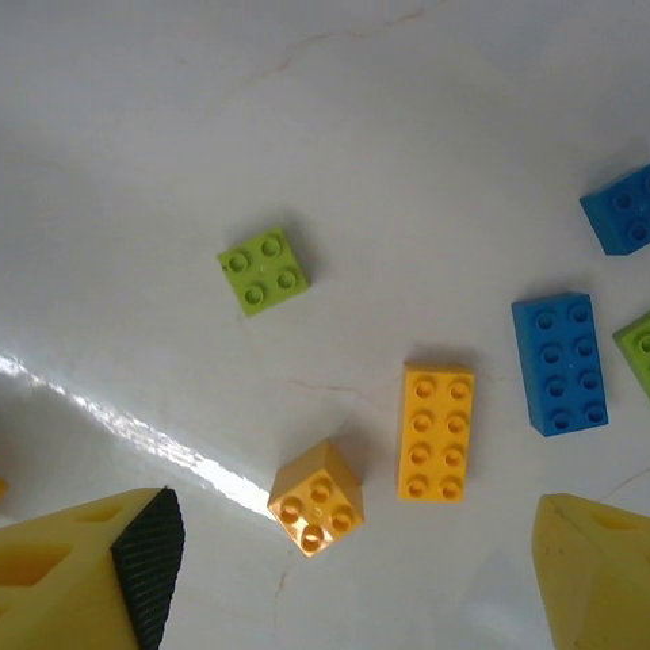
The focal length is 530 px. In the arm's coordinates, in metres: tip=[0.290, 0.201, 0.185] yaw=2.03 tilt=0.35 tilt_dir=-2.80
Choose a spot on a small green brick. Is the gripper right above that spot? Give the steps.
Small green brick: pixel (264, 268)
Spot straight below the gripper: (339, 352)
Gap right in the picture ≈ -0.034 m
Gap up in the picture ≈ 0.041 m
Picture right, in the arm's axes = (cos(yaw), sin(yaw)) = (cos(2.03), sin(2.03)) = (-0.443, 0.896)
Picture up, in the arm's axes = (-sin(yaw), cos(yaw)) = (-0.896, -0.443)
Move = gap right × picture right + gap up × picture up = -0.034 × (-0.443, 0.896) + 0.041 × (-0.896, -0.443) = (-0.022, -0.049) m
Goal = tip + move = (0.290, 0.201) + (-0.022, -0.049) = (0.268, 0.152) m
Length of the move = √((-0.022)² + (-0.049)²) = 0.054 m
Lined up (within 0.02 m)? 0.054 ≥ 0.02, so no
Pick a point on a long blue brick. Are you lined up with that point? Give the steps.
Long blue brick: pixel (558, 360)
Spot straight below the gripper: (339, 352)
Gap right in the picture ≈ 0.099 m
Gap up in the picture ≈ 0.000 m
Picture right, in the arm's axes = (cos(yaw), sin(yaw)) = (cos(2.03), sin(2.03)) = (-0.443, 0.896)
Picture up, in the arm's axes = (-sin(yaw), cos(yaw)) = (-0.896, -0.443)
Move = gap right × picture right + gap up × picture up = 0.099 × (-0.443, 0.896) + 0.000 × (-0.896, -0.443) = (-0.044, 0.089) m
Goal = tip + move = (0.290, 0.201) + (-0.044, 0.089) = (0.246, 0.290) m
Length of the move = √((-0.044)² + 0.089²) = 0.099 m
Lined up (within 0.02 m)? 0.099 ≥ 0.02, so no
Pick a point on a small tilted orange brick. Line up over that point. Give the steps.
Small tilted orange brick: pixel (317, 494)
Spot straight below the gripper: (339, 352)
Gap right in the picture ≈ -0.010 m
Gap up in the picture ≈ -0.056 m
Picture right, in the arm's axes = (cos(yaw), sin(yaw)) = (cos(2.03), sin(2.03)) = (-0.443, 0.896)
Picture up, in the arm's axes = (-sin(yaw), cos(yaw)) = (-0.896, -0.443)
Move = gap right × picture right + gap up × picture up = -0.010 × (-0.443, 0.896) + (-0.056) × (-0.896, -0.443) = (0.055, 0.016) m
Goal = tip + move = (0.290, 0.201) + (0.055, 0.016) = (0.345, 0.217) m
Length of the move = √(0.055² + 0.016²) = 0.057 m
Lined up before moving (within 0.02 m)? 0.057 ≥ 0.02, so no
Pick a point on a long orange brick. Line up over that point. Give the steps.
Long orange brick: pixel (436, 432)
Spot straight below the gripper: (339, 352)
Gap right in the picture ≈ 0.045 m
Gap up in the picture ≈ -0.035 m
Picture right, in the arm's axes = (cos(yaw), sin(yaw)) = (cos(2.03), sin(2.03)) = (-0.443, 0.896)
Picture up, in the arm's axes = (-sin(yaw), cos(yaw)) = (-0.896, -0.443)
Move = gap right × picture right + gap up × picture up = 0.045 × (-0.443, 0.896) + (-0.035) × (-0.896, -0.443) = (0.011, 0.056) m
Goal = tip + move = (0.290, 0.201) + (0.011, 0.056) = (0.301, 0.257) m
Length of the move = √(0.011² + 0.056²) = 0.057 m
Lined up before moving (within 0.02 m)? 0.057 ≥ 0.02, so no
